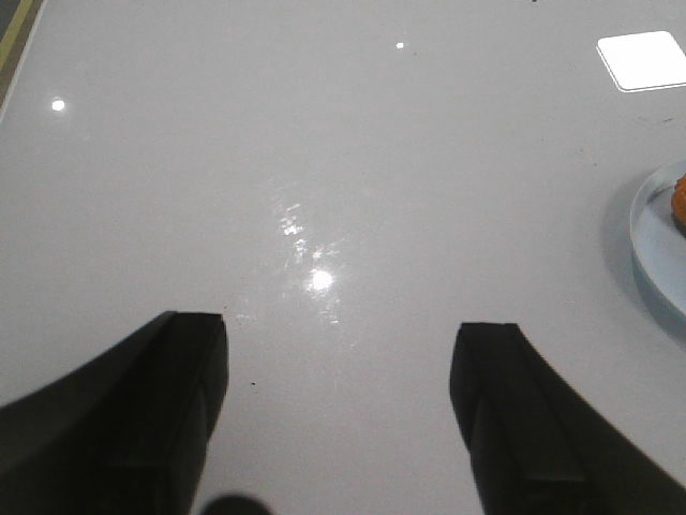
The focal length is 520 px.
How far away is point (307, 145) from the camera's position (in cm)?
52.3

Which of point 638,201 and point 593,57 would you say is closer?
point 638,201

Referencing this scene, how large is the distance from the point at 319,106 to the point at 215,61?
0.490 ft

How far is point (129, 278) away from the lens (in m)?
0.453

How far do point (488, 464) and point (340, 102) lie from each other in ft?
1.643

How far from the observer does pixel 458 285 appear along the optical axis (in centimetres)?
42.2

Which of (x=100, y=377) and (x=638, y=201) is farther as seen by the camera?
(x=638, y=201)

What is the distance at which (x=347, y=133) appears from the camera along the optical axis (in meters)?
0.528

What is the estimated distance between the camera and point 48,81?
616 millimetres

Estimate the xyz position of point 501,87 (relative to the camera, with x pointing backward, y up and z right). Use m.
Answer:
(-0.547, 0.151, 0.163)

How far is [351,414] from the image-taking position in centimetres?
37.2

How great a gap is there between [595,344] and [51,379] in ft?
1.343

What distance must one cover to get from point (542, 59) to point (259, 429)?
464mm

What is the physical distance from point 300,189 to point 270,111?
0.115 metres

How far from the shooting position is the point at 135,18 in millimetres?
671

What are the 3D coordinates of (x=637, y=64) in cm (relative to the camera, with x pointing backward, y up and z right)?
(-54.8, 17.4, 30.3)

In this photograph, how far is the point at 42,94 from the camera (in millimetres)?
602

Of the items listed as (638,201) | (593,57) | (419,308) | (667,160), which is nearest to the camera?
(419,308)

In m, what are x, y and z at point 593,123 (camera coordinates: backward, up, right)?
(-0.508, 0.105, 0.239)

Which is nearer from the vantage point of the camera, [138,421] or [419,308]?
[138,421]

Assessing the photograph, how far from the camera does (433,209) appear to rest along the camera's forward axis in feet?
1.530

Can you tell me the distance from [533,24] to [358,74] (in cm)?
20.9

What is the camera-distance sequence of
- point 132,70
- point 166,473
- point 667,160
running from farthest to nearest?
point 132,70
point 667,160
point 166,473
